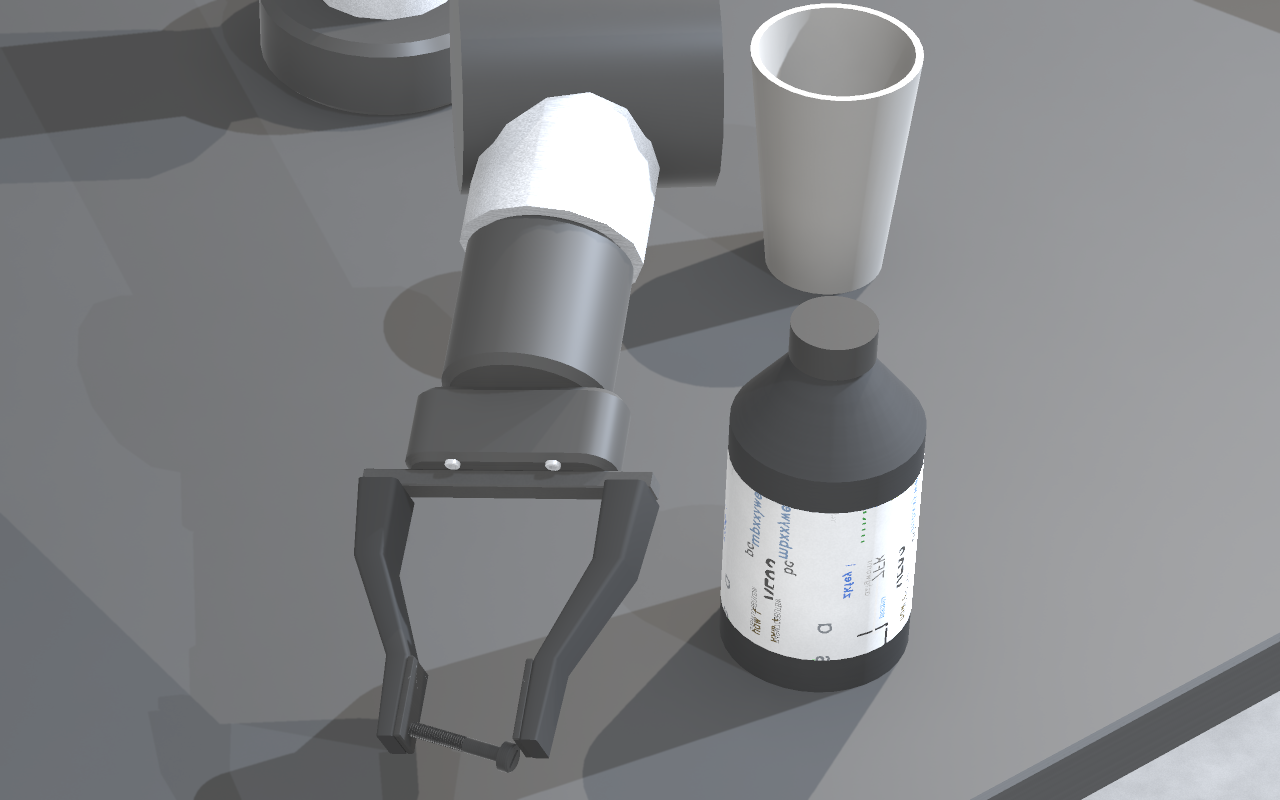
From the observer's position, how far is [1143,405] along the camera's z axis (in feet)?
5.514

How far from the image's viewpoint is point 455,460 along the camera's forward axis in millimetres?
1417

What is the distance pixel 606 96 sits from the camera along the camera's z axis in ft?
4.764

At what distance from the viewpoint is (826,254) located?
171.5cm

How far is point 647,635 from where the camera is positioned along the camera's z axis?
1.570 meters

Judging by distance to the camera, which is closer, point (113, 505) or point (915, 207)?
point (113, 505)

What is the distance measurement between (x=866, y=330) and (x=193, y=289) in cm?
34.3

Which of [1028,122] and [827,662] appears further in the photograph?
[1028,122]

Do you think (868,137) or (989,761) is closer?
(989,761)

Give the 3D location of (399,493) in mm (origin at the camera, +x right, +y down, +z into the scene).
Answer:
(-77, 30, 1423)

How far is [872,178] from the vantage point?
1.693 metres

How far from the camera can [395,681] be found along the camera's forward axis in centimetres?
138.8

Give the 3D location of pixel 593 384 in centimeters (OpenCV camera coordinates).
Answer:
(-1.5, -0.5, 142.0)

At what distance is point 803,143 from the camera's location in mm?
1679

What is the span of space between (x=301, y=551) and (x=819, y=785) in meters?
0.218

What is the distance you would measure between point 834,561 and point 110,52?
0.485m

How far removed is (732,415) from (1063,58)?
1.331 feet
